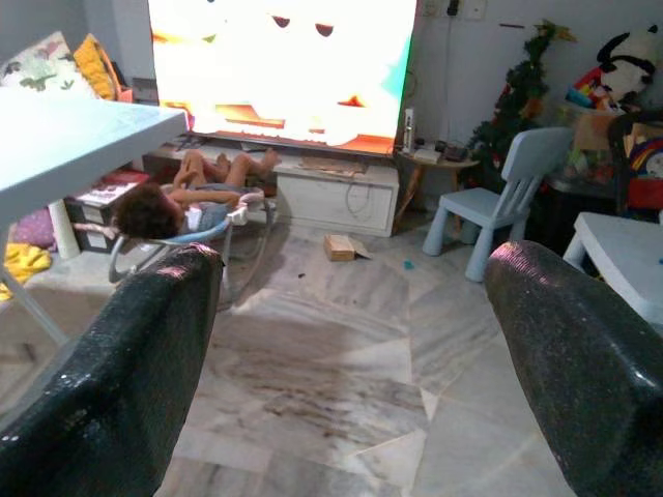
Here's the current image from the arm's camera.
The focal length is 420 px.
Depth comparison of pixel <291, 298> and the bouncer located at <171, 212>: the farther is pixel <291, 298>.
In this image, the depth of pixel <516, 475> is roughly 96.6 centimeters.
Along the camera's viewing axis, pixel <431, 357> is 128.3 centimeters out.
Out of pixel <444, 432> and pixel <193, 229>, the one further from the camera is pixel <193, 229>.
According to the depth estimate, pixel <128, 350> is 6.1 centimeters from the camera.
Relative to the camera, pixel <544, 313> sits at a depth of 7.7 centimeters.
